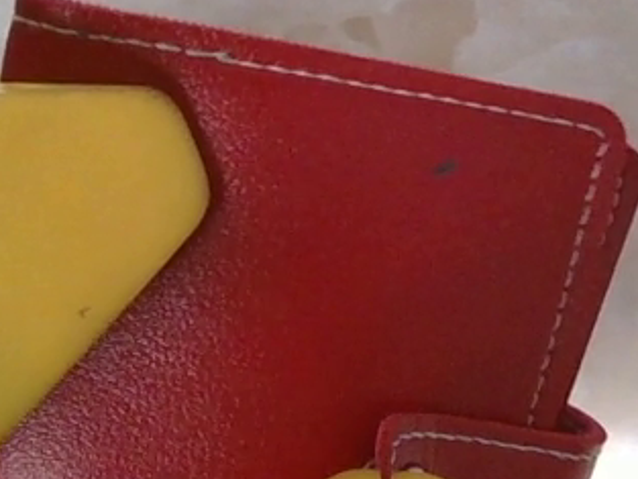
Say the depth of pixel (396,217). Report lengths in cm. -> roughly 9.5 centimetres
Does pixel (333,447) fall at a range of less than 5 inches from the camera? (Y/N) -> Y
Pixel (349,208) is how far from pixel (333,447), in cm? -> roughly 3.0 centimetres
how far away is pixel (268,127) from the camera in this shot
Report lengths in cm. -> roughly 9.2 centimetres
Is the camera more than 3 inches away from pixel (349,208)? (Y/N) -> Y
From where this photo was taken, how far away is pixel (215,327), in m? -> roughly 0.096 metres
